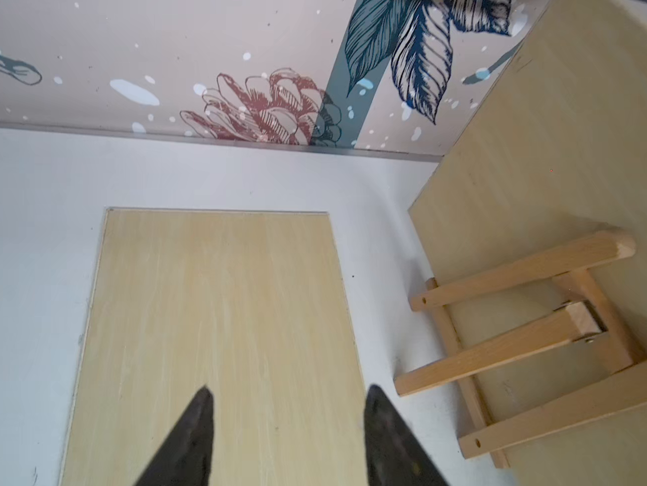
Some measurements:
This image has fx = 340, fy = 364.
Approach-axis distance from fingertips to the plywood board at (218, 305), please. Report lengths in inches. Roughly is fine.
about 9 in

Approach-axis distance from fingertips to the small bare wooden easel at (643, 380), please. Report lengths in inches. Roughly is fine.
about 3 in

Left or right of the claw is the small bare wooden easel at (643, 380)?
right

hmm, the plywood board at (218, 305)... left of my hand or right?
left

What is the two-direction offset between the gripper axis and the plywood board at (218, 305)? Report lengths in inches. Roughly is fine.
left 3 in, then down 7 in

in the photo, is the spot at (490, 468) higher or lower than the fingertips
lower

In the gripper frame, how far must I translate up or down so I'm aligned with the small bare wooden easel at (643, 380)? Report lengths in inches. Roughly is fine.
down 3 in

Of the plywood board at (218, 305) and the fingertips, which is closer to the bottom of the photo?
the fingertips

